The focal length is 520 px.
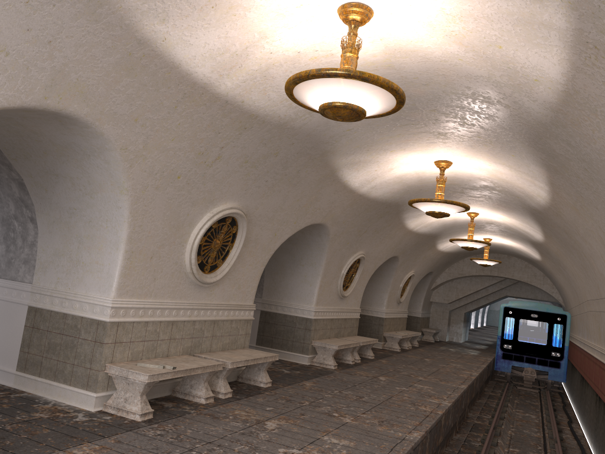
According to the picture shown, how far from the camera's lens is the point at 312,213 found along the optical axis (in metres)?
9.32

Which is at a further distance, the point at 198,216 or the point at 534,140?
the point at 198,216

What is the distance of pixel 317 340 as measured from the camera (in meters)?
11.4

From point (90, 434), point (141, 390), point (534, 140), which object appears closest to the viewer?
point (90, 434)

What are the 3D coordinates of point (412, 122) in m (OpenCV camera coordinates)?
(1.48, -1.40, 7.02)

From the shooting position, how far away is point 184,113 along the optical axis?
17.7ft

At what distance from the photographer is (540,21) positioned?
11.7ft

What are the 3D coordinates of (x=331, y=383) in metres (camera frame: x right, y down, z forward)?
(0.51, 2.78, 9.29)

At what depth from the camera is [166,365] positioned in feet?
20.5

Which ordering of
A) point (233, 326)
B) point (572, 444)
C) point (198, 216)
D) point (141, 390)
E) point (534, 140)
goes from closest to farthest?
1. point (141, 390)
2. point (534, 140)
3. point (198, 216)
4. point (233, 326)
5. point (572, 444)

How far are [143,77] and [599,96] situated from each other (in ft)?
12.3

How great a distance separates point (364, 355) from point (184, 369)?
8339mm

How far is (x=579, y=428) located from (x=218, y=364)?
36.2ft

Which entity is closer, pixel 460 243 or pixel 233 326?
pixel 233 326

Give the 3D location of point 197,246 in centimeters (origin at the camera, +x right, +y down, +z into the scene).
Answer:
(-138, 26, 687)

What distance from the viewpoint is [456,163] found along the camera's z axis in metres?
8.76

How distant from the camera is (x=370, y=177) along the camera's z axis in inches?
363

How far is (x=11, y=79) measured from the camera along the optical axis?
3.96 meters

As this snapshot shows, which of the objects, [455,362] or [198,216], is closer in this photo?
[198,216]

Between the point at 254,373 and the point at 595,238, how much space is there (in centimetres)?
550

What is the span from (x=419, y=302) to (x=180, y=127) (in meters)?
18.3

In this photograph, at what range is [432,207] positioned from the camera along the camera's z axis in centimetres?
850

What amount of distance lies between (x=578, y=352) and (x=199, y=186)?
13532 millimetres
